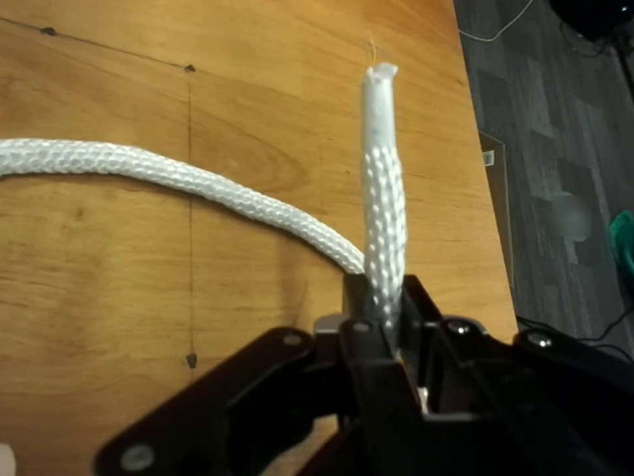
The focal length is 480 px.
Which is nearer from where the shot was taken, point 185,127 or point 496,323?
point 185,127

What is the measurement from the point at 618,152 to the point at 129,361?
301.1cm

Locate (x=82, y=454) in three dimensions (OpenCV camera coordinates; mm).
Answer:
(-89, 82, 180)

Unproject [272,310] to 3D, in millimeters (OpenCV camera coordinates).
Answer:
(-22, 36, 240)

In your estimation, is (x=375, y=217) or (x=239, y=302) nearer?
(x=375, y=217)

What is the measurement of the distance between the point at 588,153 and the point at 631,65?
107.6cm

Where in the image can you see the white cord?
(259, 205)

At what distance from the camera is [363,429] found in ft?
0.27

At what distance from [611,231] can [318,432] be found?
8.310ft

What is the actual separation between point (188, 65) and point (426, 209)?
171mm

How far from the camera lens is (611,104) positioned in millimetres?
2774

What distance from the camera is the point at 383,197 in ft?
0.53

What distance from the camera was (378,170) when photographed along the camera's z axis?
16.3 cm

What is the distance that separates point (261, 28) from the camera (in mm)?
294

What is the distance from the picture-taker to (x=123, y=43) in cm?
24.1

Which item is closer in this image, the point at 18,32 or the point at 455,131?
the point at 18,32

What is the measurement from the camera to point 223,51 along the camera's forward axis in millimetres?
273

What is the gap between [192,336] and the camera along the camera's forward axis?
215 millimetres
